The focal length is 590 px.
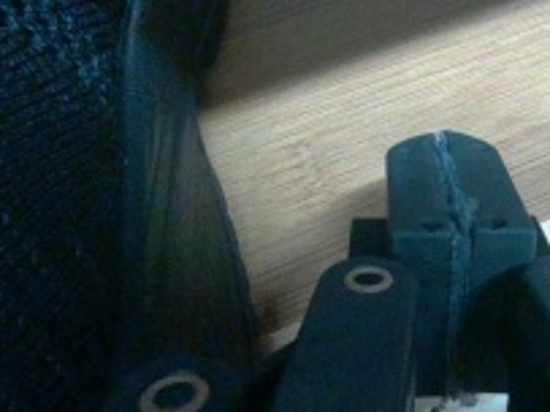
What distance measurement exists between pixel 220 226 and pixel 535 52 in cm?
8.2

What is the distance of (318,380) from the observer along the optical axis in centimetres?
5.8

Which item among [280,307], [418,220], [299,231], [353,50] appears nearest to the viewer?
[418,220]

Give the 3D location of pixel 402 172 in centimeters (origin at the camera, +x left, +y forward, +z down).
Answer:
(-1.9, 8.7, -0.5)

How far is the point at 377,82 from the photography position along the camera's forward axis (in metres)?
0.134

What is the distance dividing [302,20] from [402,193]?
84 millimetres

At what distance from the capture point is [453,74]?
5.13 inches

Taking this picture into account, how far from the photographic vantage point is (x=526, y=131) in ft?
0.387

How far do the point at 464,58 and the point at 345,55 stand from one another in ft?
0.095

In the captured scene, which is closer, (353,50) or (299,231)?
(299,231)

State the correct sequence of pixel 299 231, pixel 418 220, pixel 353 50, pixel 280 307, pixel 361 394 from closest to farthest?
pixel 361 394
pixel 418 220
pixel 280 307
pixel 299 231
pixel 353 50

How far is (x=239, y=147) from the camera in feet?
0.441

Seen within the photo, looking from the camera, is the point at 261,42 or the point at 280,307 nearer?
the point at 280,307

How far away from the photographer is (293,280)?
11.0cm

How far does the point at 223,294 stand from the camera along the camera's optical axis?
9.7 cm

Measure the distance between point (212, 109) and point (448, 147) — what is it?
6.8cm

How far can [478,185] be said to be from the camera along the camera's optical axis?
0.264 feet

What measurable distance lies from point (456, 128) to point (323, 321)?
0.238 ft

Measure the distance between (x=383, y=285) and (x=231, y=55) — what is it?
96 mm

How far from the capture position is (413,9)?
0.144 metres

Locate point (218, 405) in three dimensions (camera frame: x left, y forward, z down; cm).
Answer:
(0.5, 5.8, 1.9)

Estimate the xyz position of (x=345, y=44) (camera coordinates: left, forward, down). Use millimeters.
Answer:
(-18, 143, -40)
